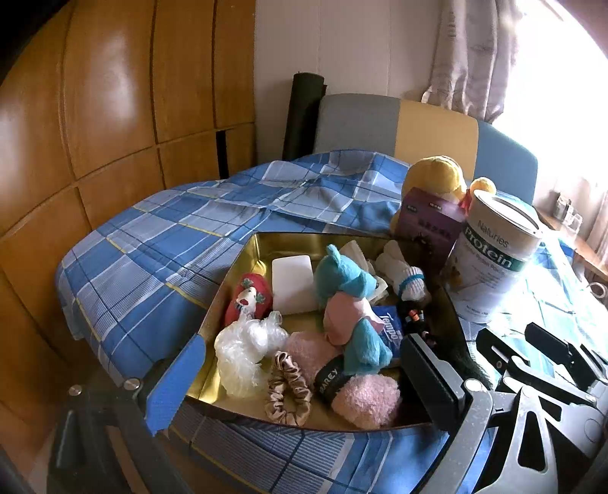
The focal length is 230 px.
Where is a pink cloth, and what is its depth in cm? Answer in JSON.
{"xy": [345, 311], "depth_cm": 21.1}
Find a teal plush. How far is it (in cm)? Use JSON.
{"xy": [366, 352], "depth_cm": 17.2}
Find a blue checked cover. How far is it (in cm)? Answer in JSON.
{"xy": [138, 285], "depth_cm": 33.3}
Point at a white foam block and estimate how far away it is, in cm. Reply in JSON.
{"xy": [294, 295], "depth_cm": 29.3}
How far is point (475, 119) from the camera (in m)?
0.666
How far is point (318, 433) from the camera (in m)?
0.172
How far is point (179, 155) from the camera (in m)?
0.848
